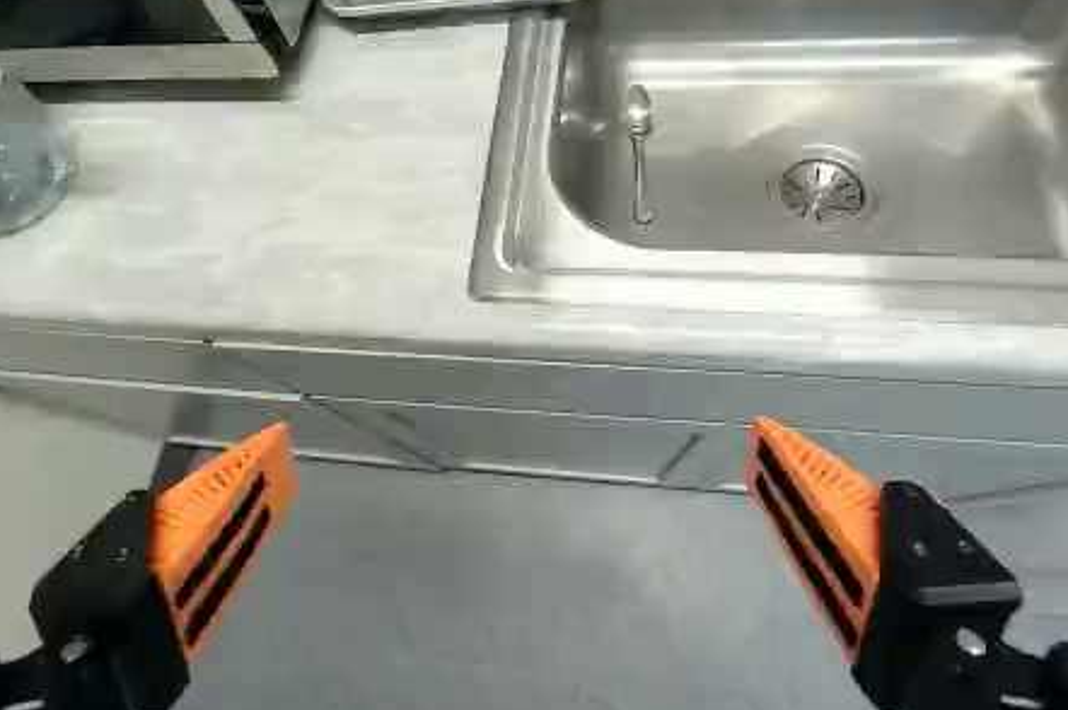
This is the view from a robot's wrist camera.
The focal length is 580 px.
Splitting the image down the middle and listing items per half, on which half's list, right or left, does the drain not appear?
1. right
2. left
2
Suppose the drain and a cup placed at the exact middle of the image trade positions. Which way does the cup travel, left or right?
1. right
2. left
1
